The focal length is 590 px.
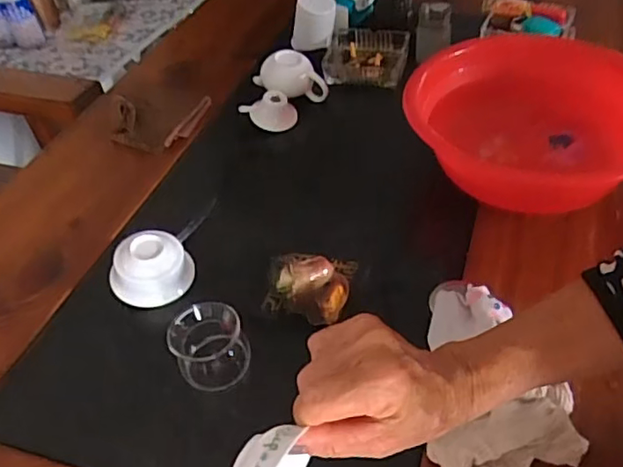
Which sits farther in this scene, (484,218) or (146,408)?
(484,218)

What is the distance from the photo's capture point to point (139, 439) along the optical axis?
51.6 cm

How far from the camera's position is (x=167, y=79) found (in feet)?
2.948

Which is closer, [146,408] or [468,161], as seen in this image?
[146,408]

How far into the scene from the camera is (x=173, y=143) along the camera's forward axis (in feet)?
2.632

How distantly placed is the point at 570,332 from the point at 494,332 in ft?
0.153

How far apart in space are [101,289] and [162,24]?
3.168ft

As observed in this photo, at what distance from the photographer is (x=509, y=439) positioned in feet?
1.446

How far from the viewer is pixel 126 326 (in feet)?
1.990

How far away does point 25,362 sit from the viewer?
22.61 inches

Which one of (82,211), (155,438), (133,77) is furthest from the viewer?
(133,77)

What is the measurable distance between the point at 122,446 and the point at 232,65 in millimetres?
595

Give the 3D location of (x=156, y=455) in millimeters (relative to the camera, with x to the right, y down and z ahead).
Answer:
(-129, 186, 502)

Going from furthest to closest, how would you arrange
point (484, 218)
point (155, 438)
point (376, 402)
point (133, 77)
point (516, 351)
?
1. point (133, 77)
2. point (484, 218)
3. point (155, 438)
4. point (516, 351)
5. point (376, 402)

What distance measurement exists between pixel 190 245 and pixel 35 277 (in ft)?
0.536

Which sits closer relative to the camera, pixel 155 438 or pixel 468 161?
pixel 155 438

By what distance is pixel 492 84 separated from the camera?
29.03 inches

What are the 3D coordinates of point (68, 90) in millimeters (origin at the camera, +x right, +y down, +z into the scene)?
(-422, -250, 1056)

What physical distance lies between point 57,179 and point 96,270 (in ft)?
0.576

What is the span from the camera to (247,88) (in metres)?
0.890

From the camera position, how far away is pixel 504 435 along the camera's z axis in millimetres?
439

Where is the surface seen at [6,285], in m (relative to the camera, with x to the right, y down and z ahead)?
(-0.321, 0.055, 0.645)

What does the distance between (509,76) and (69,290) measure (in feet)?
1.904
